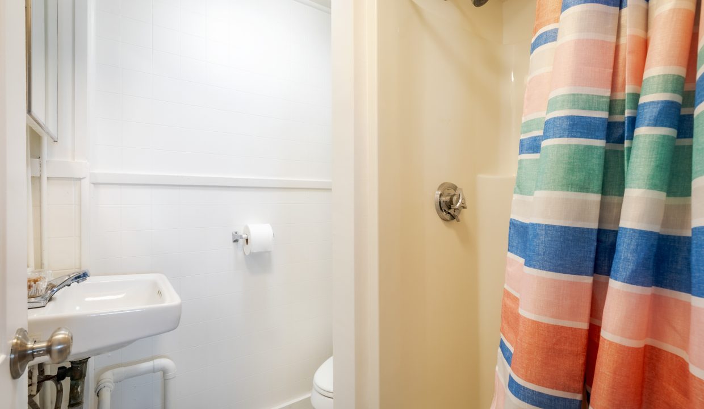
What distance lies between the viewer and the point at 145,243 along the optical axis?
142 centimetres

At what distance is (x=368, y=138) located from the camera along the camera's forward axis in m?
0.76

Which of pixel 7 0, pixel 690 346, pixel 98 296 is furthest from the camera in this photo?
pixel 98 296

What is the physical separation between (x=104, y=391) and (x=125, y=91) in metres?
1.23

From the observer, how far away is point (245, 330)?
5.43 feet

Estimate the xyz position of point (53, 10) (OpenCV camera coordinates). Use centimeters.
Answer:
(-112, -73, 119)

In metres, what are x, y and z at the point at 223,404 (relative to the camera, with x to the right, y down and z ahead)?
(-0.64, 1.00, 1.60)

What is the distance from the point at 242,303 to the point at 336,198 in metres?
1.13

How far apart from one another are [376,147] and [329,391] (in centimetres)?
112

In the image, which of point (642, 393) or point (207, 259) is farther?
point (207, 259)

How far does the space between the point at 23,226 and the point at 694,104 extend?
985 millimetres

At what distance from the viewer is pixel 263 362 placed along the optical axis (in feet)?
5.61

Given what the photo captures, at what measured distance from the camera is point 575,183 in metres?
0.47

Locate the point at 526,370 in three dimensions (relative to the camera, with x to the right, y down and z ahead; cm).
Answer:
(27, 25, 48)

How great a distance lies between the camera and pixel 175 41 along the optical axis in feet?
4.83

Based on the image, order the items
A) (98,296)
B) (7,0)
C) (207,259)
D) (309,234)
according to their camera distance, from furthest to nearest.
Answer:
(309,234) > (207,259) > (98,296) > (7,0)

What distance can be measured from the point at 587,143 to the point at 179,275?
1599 mm

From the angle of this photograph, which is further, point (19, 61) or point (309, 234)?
point (309, 234)

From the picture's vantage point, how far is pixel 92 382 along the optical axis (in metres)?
1.29

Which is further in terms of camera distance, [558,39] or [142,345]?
[142,345]

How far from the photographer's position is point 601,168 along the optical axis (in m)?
0.47

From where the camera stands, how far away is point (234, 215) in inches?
63.8

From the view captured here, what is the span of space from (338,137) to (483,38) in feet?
2.09
